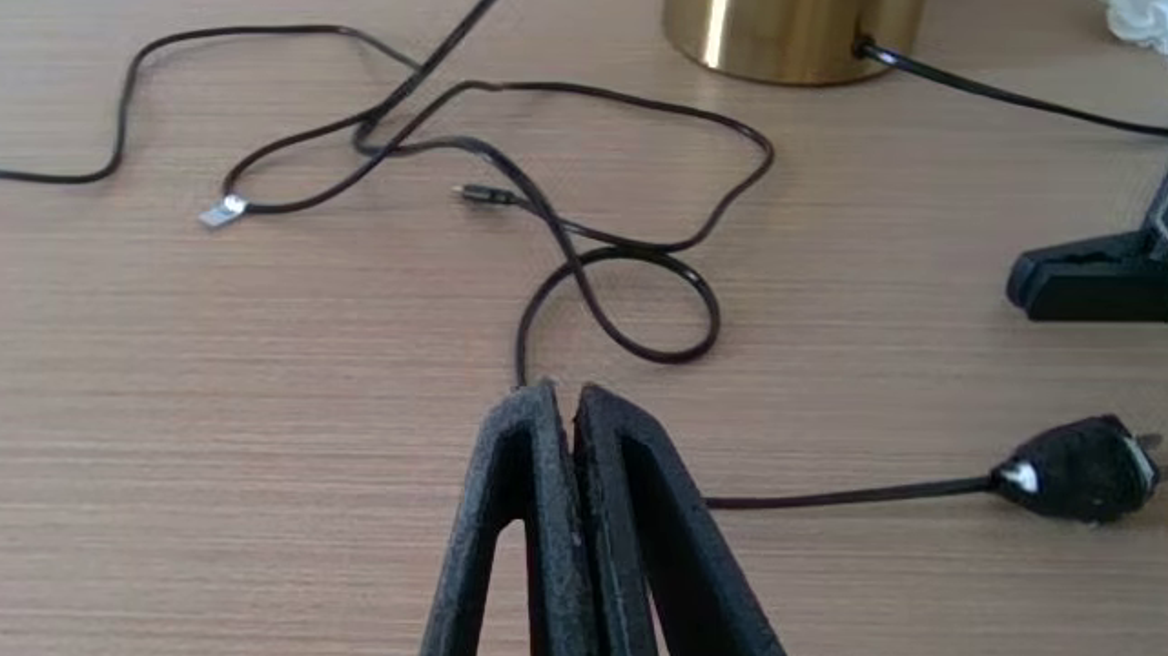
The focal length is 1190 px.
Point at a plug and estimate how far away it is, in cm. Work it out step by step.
Position in the image: (1085, 474)
Opposite edges: (1050, 430), (1118, 518)
Size in the image = √((1118 − 1050)² + (518 − 430)²) = 111 px
True size ≈ 3.3 cm
Distance from the camera = focal length × true size / size in the image = 1190 × 3.3 / 111 = 35.4 cm
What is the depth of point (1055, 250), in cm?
41.3
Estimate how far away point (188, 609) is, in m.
0.335
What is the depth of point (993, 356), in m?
0.408
